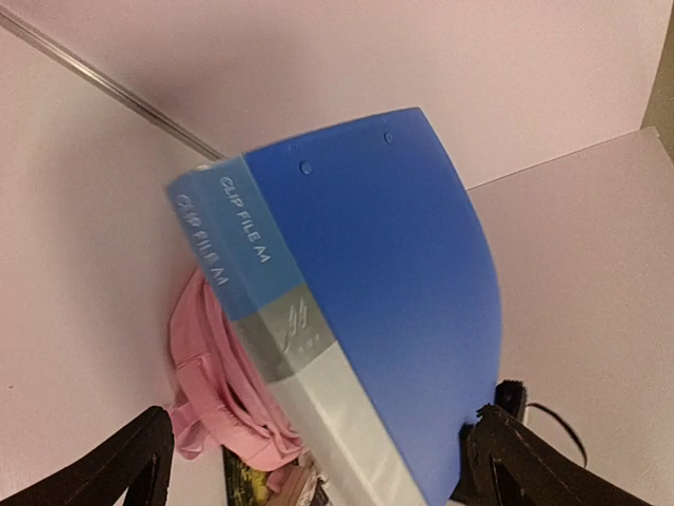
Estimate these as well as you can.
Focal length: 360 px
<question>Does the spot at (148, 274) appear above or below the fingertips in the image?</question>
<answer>above</answer>
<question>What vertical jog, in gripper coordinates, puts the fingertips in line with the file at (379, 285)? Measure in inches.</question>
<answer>down 1.5 in</answer>
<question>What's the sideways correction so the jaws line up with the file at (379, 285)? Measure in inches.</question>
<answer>right 1.3 in</answer>
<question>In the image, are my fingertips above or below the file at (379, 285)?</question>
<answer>below</answer>
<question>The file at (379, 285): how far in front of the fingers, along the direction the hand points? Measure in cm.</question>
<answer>13.9 cm</answer>
